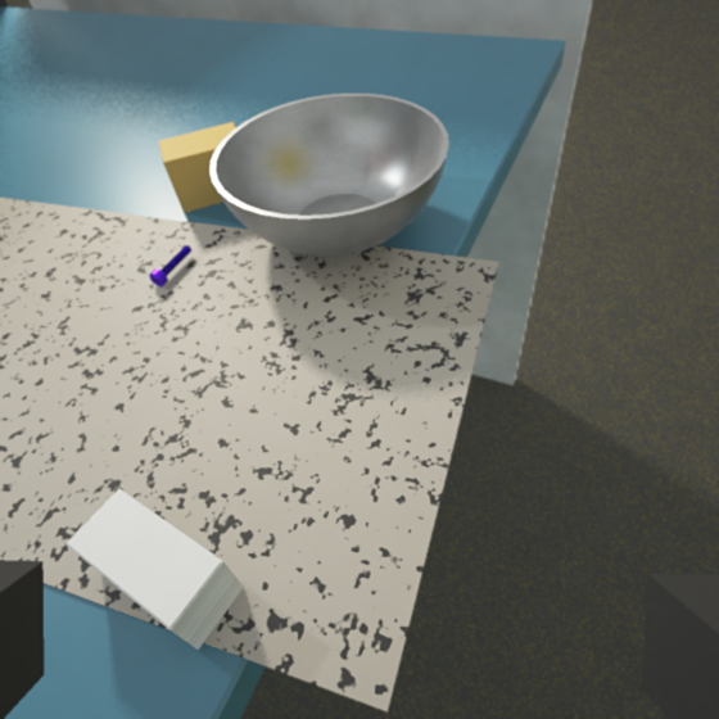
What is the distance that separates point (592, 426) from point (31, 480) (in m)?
0.974

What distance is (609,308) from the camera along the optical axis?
1218mm

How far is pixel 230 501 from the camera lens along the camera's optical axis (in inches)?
10.03

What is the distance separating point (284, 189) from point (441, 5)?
417 mm

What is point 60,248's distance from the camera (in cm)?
40.3

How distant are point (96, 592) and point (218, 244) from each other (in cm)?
24.1

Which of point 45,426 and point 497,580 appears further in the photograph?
point 497,580

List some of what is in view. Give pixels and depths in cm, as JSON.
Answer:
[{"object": "bolt", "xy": [168, 267], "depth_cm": 36.3}, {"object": "bowl", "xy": [331, 171], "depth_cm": 41.3}, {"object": "block", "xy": [158, 566], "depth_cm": 20.5}]

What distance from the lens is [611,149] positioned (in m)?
1.636

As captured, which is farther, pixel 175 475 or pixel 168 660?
pixel 175 475

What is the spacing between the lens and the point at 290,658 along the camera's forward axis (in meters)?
0.209

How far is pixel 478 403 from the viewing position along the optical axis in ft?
3.563

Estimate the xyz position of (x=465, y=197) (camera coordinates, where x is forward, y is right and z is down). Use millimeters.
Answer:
(398, 79, -121)

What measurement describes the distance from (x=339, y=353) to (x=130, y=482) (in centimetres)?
12.8

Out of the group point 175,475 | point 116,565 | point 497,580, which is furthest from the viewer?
point 497,580

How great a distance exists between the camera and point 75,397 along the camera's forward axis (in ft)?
1.005

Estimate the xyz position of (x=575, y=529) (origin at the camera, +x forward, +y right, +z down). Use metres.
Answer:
(0.904, 0.365, 0.287)

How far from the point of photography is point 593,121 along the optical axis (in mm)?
1754
